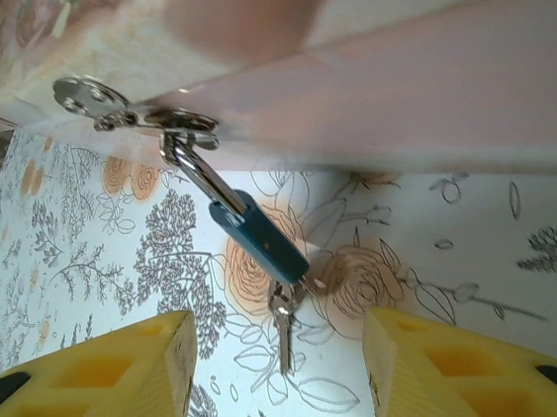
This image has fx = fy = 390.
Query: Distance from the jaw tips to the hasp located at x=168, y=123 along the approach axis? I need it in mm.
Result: Still 13 millimeters.
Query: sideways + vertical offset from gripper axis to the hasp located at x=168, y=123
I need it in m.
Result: Shift 0.025 meters to the left and 0.047 meters up.
